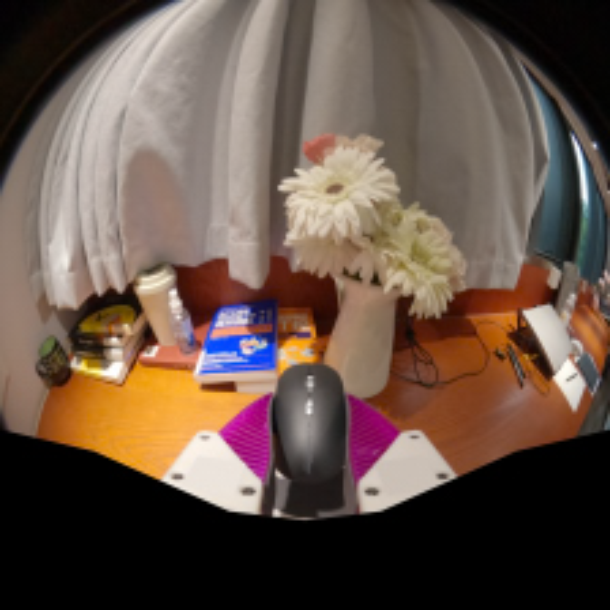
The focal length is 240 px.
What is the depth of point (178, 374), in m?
0.412
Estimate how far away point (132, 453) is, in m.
0.243
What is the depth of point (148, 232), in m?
0.327
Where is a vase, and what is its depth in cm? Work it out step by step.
Location: (360, 344)
Endpoints: (333, 334), (390, 343)
Size in pixels = sqrt((390 - 333)^2 + (343 - 334)^2) = 58 px
Physical size: about 9.0 cm
Depth = focal length * physical size / size in pixels = 240 * 9.0 / 58 = 37.2 cm
